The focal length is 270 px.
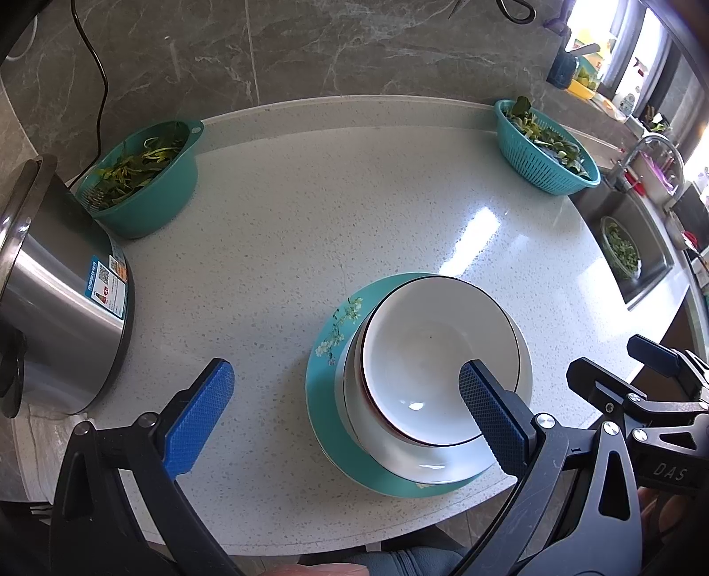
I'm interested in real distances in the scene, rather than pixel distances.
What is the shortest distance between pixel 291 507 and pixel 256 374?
0.419 ft

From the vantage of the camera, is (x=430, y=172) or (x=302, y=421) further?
(x=430, y=172)

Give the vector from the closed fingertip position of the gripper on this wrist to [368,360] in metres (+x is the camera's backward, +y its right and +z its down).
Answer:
(-0.005, 0.010, 0.001)

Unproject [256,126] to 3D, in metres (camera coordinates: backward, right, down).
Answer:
(-0.331, -0.135, -0.238)

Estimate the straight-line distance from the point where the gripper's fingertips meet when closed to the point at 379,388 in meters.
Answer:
0.022

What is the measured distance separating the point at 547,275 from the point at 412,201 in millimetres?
204

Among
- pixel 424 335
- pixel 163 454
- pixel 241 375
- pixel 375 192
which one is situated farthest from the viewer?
pixel 375 192

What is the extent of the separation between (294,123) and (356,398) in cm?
37.6

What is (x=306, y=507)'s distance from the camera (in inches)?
7.08

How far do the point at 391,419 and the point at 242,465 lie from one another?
16.5cm

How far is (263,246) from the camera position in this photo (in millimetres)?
279

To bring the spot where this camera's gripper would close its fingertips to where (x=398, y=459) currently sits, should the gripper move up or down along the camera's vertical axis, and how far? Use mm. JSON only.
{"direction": "down", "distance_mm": 61}

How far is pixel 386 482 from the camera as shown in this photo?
147 millimetres

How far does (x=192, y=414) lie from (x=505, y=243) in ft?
1.161

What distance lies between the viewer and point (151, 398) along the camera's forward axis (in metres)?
0.205

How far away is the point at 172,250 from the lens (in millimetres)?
271

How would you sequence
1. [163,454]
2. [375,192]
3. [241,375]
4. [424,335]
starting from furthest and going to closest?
[375,192] → [241,375] → [424,335] → [163,454]

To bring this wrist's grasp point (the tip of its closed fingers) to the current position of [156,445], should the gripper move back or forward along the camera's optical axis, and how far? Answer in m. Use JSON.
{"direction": "back", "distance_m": 0.072}

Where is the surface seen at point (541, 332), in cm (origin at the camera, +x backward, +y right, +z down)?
(-25.9, 22.4, 4.9)

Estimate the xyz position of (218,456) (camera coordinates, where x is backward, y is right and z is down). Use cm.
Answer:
(-19.5, -11.9, 15.1)

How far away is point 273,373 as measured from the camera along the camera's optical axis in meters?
0.229

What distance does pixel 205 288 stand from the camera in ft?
0.841

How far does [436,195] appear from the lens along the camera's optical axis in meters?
0.322

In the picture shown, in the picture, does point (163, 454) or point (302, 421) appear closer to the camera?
point (163, 454)

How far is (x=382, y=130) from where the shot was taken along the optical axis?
0.370 metres

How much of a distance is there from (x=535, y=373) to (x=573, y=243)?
9.27 inches

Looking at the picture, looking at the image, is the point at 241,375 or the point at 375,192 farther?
the point at 375,192
